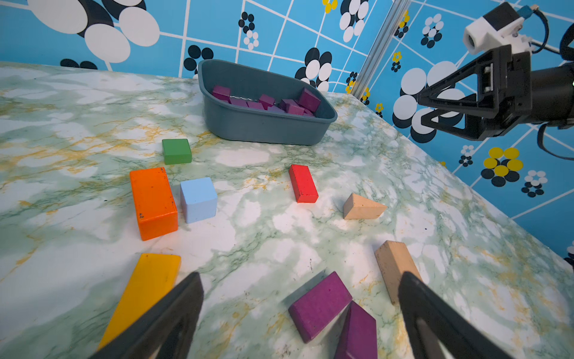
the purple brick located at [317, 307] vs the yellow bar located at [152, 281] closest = The yellow bar
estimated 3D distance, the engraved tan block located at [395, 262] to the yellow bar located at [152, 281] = 24.0 centimetres
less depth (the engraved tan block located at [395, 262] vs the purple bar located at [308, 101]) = The engraved tan block
